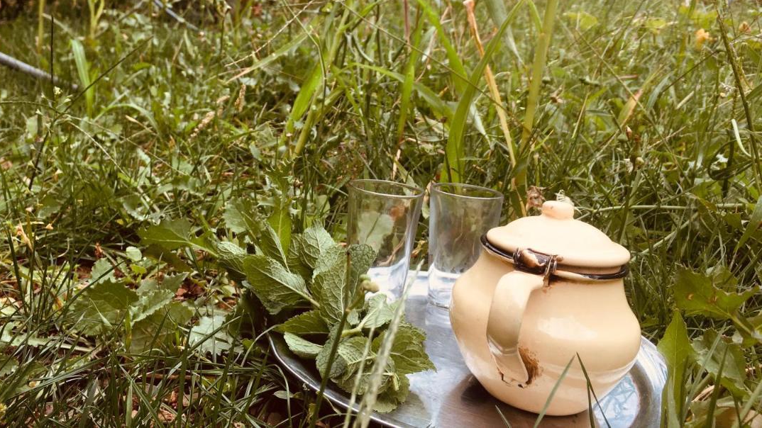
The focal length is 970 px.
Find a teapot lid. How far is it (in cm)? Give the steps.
Position in the image: (560, 237)
Opposite edges: (490, 229), (628, 253)
Size in pixels = sqrt((628 - 490)**2 + (253 - 229)**2) = 140 px
Physical size ~ 9.5 cm
Distance = focal length * physical size / size in pixels = 970 * 9.5 / 140 = 65.8 cm
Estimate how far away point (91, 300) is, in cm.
75.9
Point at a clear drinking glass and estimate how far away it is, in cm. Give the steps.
Position in the image: (457, 232)
Opposite edges: (434, 304), (472, 185)
Size in pixels = sqrt((472 - 434)**2 + (304 - 185)**2) = 125 px
Physical size ~ 10.2 cm
Distance = focal length * physical size / size in pixels = 970 * 10.2 / 125 = 79.2 cm
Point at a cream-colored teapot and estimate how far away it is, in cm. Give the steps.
Position in the image: (546, 312)
Opposite edges: (545, 202), (546, 412)
Size in pixels = sqrt((546 - 545)**2 + (412 - 202)**2) = 210 px
Physical size ~ 14.0 cm
Distance = focal length * physical size / size in pixels = 970 * 14.0 / 210 = 64.7 cm
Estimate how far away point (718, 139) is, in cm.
104.8
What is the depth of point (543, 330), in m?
0.637
